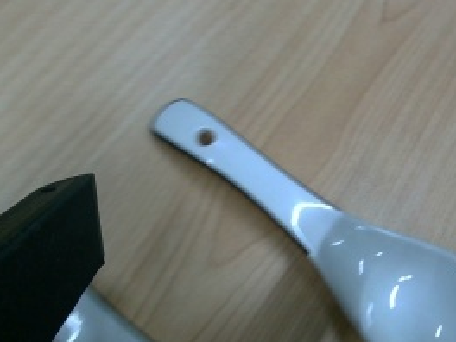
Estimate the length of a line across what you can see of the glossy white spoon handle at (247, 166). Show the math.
Physical size ≈ 1.3 cm
Endpoints: (234, 183), (259, 152)
Apparent size = √((259 − 234)² + (183 − 152)²) = 40 px
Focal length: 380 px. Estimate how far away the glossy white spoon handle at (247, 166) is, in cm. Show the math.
Distance = focal length × physical size / apparent size = 380 × 1.3 / 40 = 12.3 cm
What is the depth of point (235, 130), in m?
0.136
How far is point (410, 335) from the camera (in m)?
0.114
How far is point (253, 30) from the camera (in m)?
0.150
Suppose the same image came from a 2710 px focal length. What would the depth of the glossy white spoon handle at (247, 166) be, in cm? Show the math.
Distance = focal length × physical size / apparent size = 2710 × 1.3 / 40 = 88.1 cm
